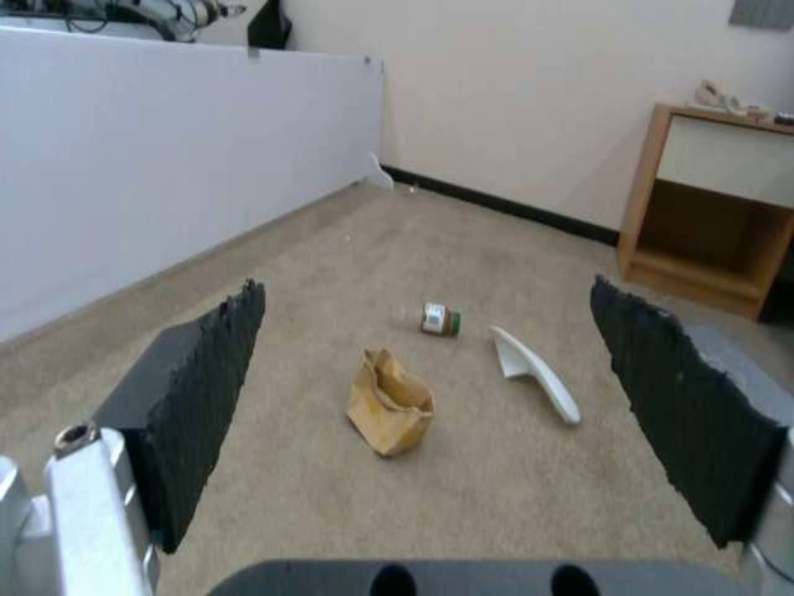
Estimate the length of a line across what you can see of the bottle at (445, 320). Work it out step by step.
True span ≈ 9.1 cm
Opposite edges: (422, 316), (459, 323)
Span in the image = sqrt((459 - 422)^2 + (323 - 316)^2) = 38 px
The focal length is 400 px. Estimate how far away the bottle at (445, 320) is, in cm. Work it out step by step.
Distance = focal length * true span / span in the image = 400 * 9.1 / 38 = 95.8 cm
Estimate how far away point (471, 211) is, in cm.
177.5
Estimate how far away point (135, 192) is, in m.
0.900
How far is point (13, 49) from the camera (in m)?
0.667
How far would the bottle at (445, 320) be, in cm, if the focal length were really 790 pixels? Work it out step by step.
Distance = focal length * true span / span in the image = 790 * 9.1 / 38 = 189.2 cm
